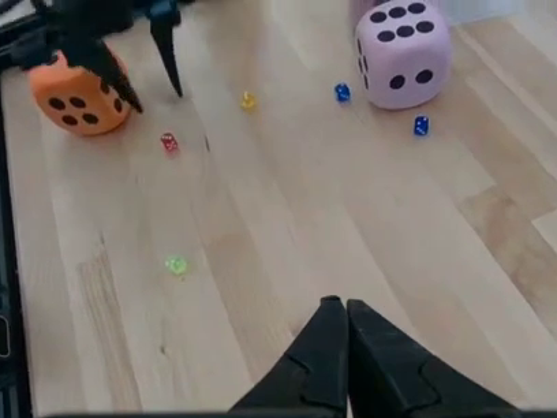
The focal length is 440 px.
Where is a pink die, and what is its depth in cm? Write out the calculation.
Pixel: (404, 41)
Endpoints: (358, 54), (451, 54)
Size in the image = 451 − 358 = 93 px
Physical size ≈ 9.0 cm
Depth = focal length × physical size ÷ size in the image = 440 × 9.0 ÷ 93 = 42.6 cm
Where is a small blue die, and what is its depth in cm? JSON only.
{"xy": [422, 122], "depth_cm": 45.2}
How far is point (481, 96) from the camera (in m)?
0.470
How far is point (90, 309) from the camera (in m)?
0.424
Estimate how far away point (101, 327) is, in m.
0.413
